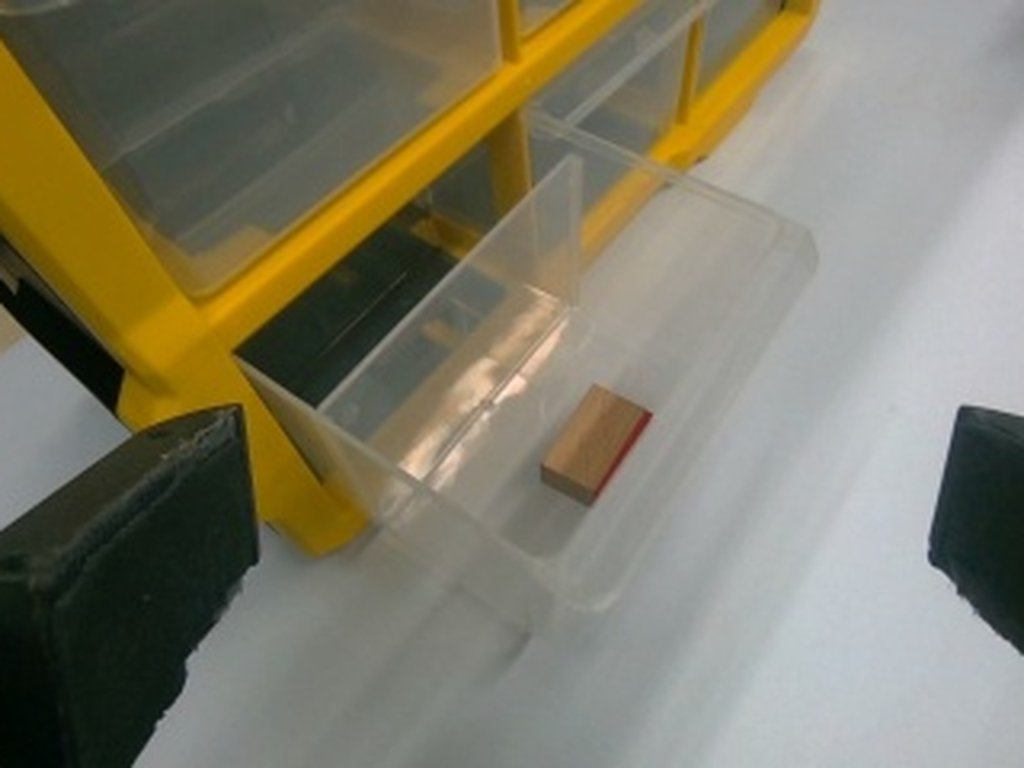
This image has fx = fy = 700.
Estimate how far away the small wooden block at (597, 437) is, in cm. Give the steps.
True size ~ 3.6 cm
Edges: (562, 490), (623, 399)
Size in the image = sqrt((623 - 562)**2 + (490 - 399)**2) = 110 px
Depth = focal length * true size / size in the image = 700 * 3.6 / 110 = 22.9 cm
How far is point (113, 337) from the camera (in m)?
0.14
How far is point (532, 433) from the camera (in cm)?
27.4
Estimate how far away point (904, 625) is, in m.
0.23
